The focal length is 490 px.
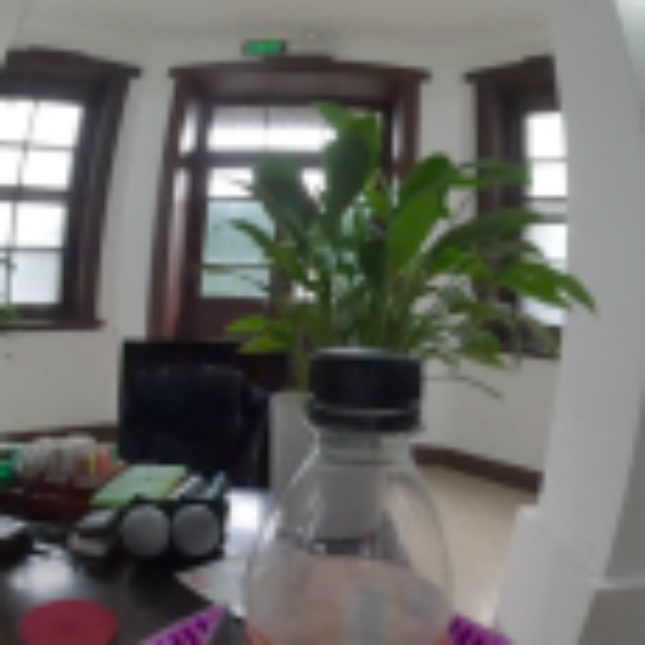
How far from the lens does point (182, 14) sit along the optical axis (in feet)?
10.097

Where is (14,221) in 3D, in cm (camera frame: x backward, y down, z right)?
(-314.5, -88.8, -231.6)

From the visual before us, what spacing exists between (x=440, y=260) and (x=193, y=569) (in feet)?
1.563

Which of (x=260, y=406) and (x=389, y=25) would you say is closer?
(x=260, y=406)

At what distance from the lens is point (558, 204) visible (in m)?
3.041

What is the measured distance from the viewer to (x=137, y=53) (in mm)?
3394

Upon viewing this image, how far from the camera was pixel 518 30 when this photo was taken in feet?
9.666

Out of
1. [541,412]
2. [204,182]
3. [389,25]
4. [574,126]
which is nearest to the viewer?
[574,126]

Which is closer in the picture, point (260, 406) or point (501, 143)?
point (260, 406)

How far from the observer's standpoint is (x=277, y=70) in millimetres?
3365

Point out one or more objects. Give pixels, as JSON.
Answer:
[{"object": "clear bottle", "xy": [344, 636]}]

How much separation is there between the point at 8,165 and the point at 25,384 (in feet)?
5.620

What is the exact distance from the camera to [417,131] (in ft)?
11.100

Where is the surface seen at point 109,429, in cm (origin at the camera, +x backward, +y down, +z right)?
(-350.6, 77.4, -166.8)

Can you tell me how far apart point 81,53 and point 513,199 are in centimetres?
344.6

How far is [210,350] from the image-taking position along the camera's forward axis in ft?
3.934

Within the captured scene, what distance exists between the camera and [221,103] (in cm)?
379.7

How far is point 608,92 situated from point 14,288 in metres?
3.704
